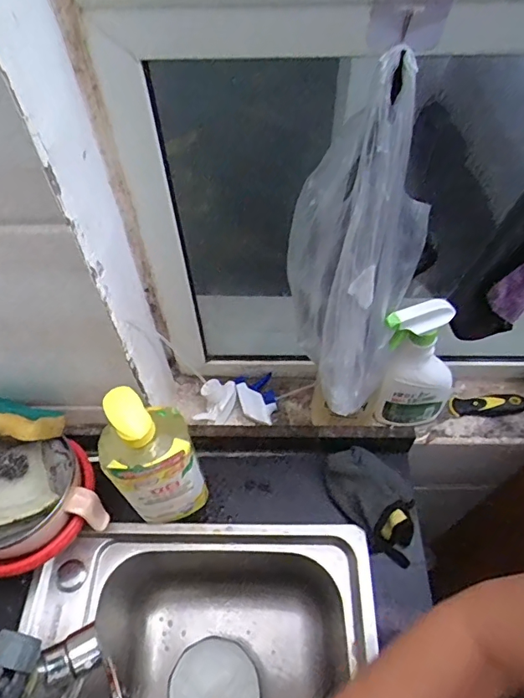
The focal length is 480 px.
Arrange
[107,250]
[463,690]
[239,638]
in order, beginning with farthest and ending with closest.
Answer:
[239,638]
[107,250]
[463,690]

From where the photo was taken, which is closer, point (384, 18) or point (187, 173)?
point (384, 18)

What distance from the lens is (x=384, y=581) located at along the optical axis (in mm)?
590

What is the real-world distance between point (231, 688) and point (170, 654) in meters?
0.132

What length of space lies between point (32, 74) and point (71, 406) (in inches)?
16.15

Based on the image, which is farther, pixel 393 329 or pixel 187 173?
pixel 187 173

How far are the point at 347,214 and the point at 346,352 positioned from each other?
15.5 cm

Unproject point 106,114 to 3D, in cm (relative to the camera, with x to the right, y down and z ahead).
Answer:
(-13.3, -20.2, 41.2)

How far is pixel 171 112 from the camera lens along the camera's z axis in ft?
2.224

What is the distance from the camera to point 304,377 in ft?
2.458

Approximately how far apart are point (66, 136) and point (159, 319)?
29.8 centimetres

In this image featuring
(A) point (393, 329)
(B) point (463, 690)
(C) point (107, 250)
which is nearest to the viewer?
(B) point (463, 690)

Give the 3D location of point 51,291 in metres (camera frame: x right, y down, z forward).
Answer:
(-0.195, -0.053, 0.445)

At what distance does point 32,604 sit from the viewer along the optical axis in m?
0.585

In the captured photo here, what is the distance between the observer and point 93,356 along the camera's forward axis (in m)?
0.533

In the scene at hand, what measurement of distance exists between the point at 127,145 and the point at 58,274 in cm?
13.4

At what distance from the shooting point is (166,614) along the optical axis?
740mm

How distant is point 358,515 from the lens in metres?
0.628

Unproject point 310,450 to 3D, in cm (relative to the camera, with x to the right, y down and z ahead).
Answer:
(6.8, 14.2, 67.0)

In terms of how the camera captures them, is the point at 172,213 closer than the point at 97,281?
No

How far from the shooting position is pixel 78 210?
38.9 centimetres

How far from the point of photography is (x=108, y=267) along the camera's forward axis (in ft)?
1.525

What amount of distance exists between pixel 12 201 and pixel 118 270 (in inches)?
5.90
